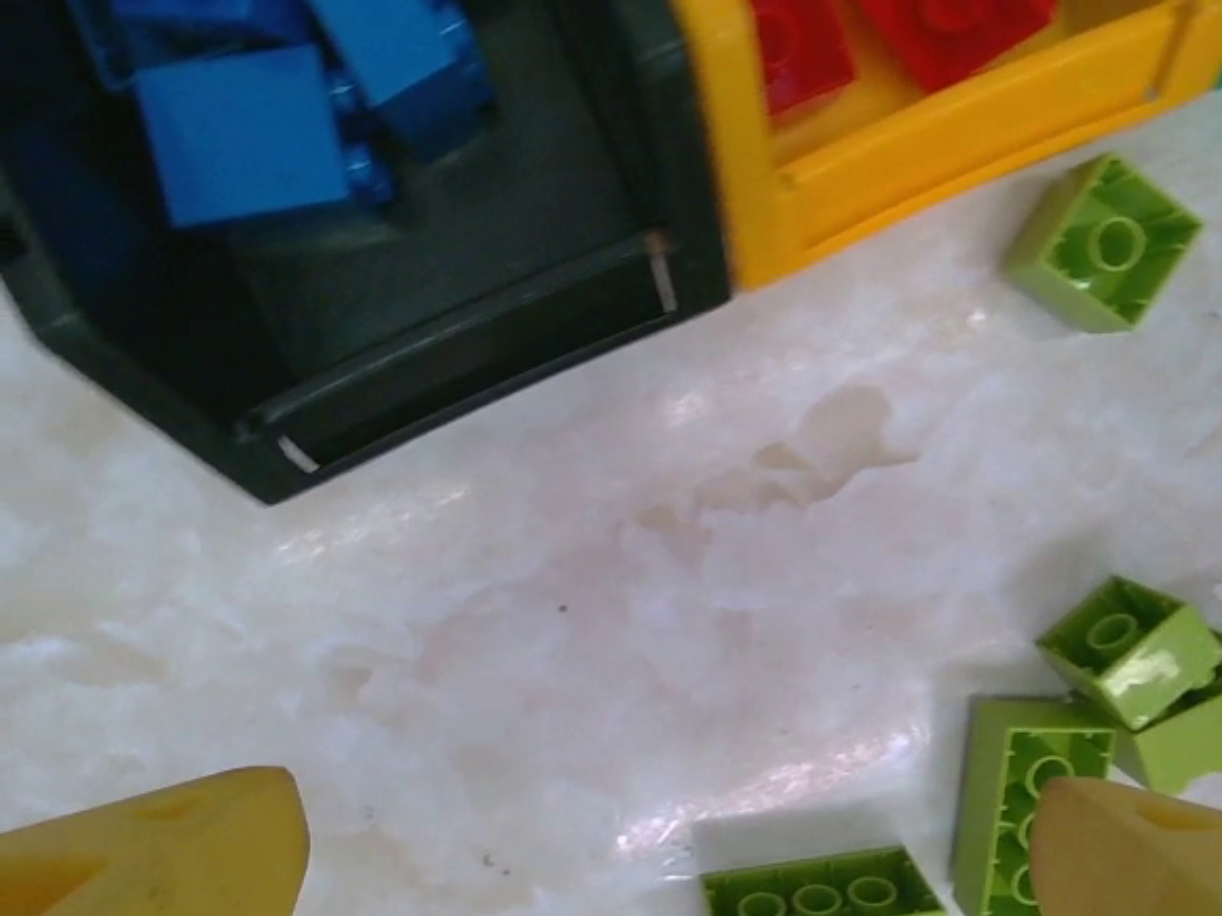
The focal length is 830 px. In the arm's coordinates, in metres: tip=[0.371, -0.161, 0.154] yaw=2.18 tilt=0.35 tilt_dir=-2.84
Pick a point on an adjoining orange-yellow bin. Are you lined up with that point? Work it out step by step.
Adjoining orange-yellow bin: at (836, 169)
Going straight down, the gripper lands at: (612, 576)
Error right in the image ≈ 0.045 m
Error up in the image ≈ 0.096 m
Image right, in the arm's axes = (cos(yaw), sin(yaw)) = (cos(2.18), sin(2.18)) = (-0.572, 0.820)
Image up, in the arm's axes = (-sin(yaw), cos(yaw)) = (-0.820, -0.572)
Move = error right · image right + error up · image up = 0.045 · (-0.572, 0.820) + 0.096 · (-0.820, -0.572) = (-0.104, -0.018) m
New position = tip + move = (0.371, -0.161) + (-0.104, -0.018) = (0.267, -0.179) m
Length of the move = √((-0.104)² + (-0.018)²) = 0.106 m
Lined up (within 0.02 m)? 0.106 ≥ 0.02, so no
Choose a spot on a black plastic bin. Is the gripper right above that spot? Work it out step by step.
Black plastic bin: at (564, 237)
Going straight down, the gripper lands at: (612, 576)
Error right in the image ≈ -0.012 m
Error up in the image ≈ 0.089 m
Image right, in the arm's axes = (cos(yaw), sin(yaw)) = (cos(2.18), sin(2.18)) = (-0.572, 0.820)
Image up, in the arm's axes = (-sin(yaw), cos(yaw)) = (-0.820, -0.572)
Move = error right · image right + error up · image up = -0.012 · (-0.572, 0.820) + 0.089 · (-0.820, -0.572) = (-0.066, -0.061) m
New position = tip + move = (0.371, -0.161) + (-0.066, -0.061) = (0.305, -0.222) m
Length of the move = √((-0.066)² + (-0.061)²) = 0.090 m
Lined up (within 0.02 m)? 0.090 ≥ 0.02, so no
